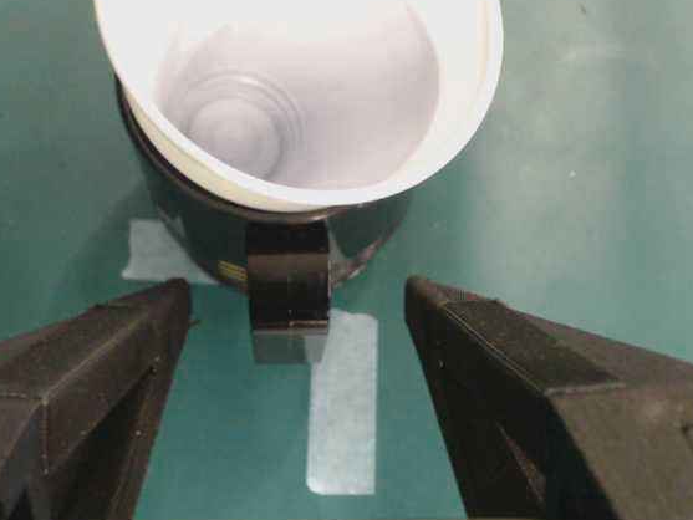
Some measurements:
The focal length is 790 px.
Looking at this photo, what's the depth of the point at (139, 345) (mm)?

121 millimetres.

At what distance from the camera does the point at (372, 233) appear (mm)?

193 millimetres.

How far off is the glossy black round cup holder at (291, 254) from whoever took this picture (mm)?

162 millimetres.

